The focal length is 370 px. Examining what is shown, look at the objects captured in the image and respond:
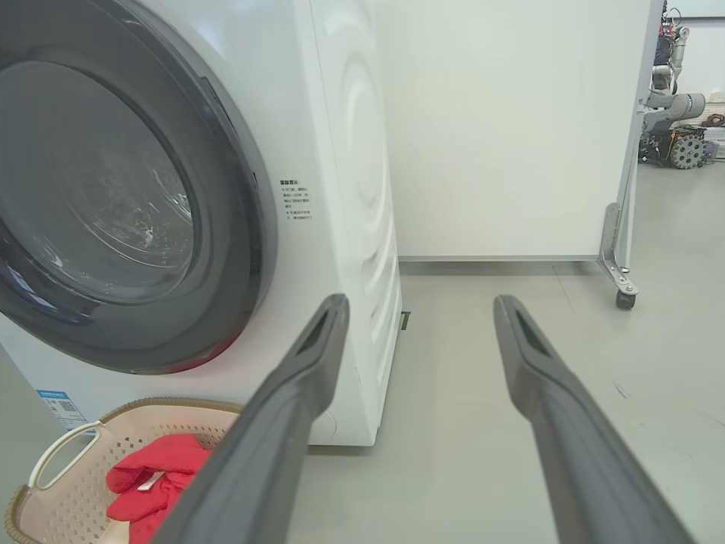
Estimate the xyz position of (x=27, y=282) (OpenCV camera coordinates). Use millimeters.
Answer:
(-461, 16, 544)

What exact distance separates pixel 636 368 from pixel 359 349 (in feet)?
1.904

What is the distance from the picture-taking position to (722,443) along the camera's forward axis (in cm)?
48.9

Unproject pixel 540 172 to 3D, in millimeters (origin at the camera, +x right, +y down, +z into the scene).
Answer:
(450, -255, 903)

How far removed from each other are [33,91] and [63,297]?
26.4cm

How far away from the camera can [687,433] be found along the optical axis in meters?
0.520

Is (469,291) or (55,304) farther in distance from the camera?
(469,291)

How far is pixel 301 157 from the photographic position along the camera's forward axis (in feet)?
1.329

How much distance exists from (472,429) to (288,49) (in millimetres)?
610

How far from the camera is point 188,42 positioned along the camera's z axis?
375mm

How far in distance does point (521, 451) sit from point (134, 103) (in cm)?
69.0

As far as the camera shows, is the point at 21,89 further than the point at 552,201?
No

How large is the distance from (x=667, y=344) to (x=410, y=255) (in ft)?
2.232

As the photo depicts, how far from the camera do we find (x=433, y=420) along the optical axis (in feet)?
2.146

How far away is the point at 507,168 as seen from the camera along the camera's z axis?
3.012ft

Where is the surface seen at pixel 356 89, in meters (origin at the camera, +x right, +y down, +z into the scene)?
(-0.008, -0.268, 0.563)

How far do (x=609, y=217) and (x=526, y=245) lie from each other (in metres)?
0.217

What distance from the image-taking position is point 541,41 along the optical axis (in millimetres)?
787

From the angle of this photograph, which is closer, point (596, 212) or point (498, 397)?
point (498, 397)

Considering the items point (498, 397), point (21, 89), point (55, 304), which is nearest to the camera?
point (21, 89)

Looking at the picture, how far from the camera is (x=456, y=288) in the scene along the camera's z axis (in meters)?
1.077

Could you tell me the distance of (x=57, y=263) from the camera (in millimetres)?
556

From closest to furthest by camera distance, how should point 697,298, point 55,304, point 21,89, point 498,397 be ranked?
1. point 21,89
2. point 55,304
3. point 498,397
4. point 697,298
